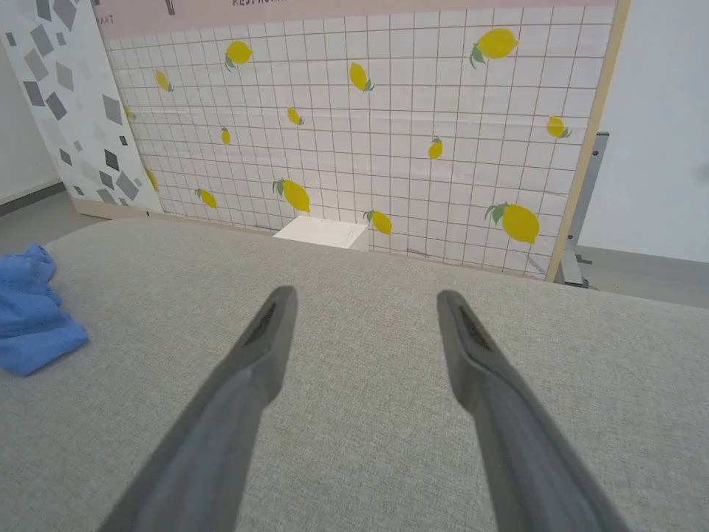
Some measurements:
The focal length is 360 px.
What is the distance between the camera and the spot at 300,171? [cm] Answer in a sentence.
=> The distance from the camera to the spot at 300,171 is 98.6cm.
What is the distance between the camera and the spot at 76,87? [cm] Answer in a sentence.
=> The distance from the camera to the spot at 76,87 is 113.3cm.
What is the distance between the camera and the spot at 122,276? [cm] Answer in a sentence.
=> The distance from the camera to the spot at 122,276 is 40.8cm.
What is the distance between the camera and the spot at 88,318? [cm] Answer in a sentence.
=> The distance from the camera to the spot at 88,318 is 34.4cm.
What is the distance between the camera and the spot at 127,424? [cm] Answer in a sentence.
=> The distance from the camera to the spot at 127,424 is 24.3cm.
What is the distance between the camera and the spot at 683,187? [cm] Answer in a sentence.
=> The distance from the camera to the spot at 683,187 is 82.4cm.
